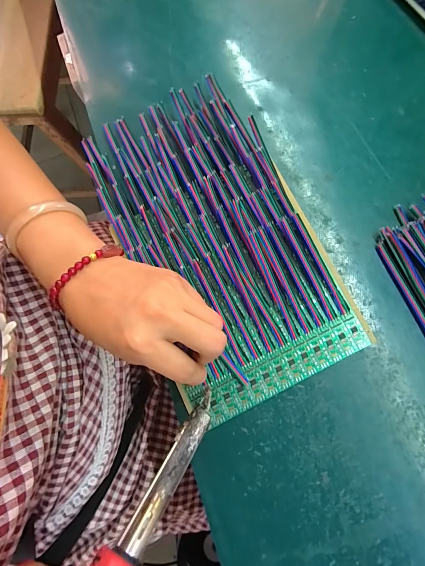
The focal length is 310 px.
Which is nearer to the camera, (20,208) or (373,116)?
(20,208)

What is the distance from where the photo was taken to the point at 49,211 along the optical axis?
0.776 feet

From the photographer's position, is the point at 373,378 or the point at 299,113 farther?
the point at 299,113

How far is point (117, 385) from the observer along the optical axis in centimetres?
33.8

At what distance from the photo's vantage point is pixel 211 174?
0.271m

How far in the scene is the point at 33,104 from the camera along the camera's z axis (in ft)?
1.880

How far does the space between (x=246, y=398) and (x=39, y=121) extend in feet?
2.199

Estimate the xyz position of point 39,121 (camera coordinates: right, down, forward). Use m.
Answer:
(-0.346, -0.329, 0.616)

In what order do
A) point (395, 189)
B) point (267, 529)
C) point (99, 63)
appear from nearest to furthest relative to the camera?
point (267, 529), point (395, 189), point (99, 63)

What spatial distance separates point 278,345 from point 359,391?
75mm

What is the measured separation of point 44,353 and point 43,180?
144 mm

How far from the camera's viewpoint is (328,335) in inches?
10.17

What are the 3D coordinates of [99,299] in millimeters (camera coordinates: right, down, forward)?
(-75, 10, 209)

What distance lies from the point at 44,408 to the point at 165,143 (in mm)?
245

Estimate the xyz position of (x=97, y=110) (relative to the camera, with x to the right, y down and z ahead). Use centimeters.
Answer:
(-11.5, -17.5, 30.4)

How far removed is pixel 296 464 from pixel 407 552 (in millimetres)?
97

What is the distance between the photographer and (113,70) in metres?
0.313

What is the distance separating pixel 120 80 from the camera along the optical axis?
0.312m

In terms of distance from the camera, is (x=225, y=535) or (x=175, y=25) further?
(x=175, y=25)

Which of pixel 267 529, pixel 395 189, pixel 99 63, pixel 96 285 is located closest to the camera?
pixel 96 285

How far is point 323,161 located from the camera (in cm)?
28.5

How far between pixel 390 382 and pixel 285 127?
0.821 ft

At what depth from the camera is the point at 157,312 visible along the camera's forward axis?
7.58 inches
